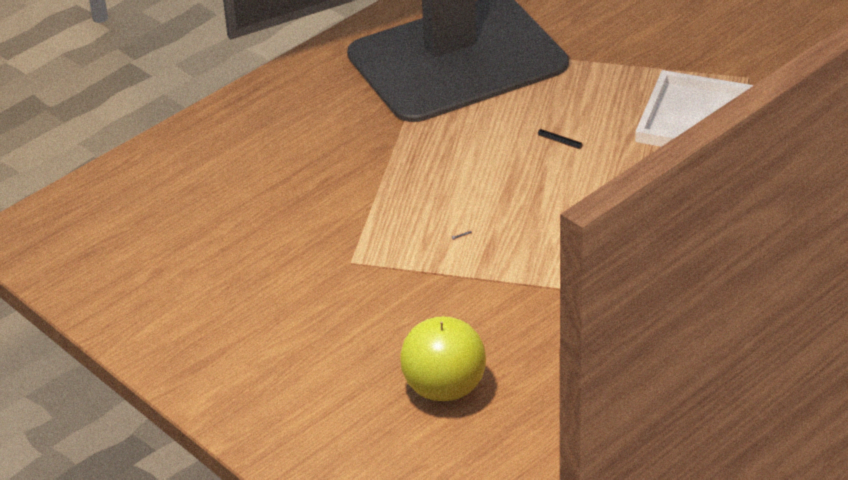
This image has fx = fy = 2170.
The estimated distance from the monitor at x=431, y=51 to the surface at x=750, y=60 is 0.37 m.
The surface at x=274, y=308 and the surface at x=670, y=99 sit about 0.53 m from each other.
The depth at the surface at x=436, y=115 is 2.43 m.
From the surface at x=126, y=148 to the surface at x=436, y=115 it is 0.35 m.
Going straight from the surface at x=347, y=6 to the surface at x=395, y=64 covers 1.38 m.
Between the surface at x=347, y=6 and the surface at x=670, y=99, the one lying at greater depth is the surface at x=347, y=6.
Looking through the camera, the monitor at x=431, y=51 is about 2.50 m away.
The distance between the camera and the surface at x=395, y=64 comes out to 2.49 m.
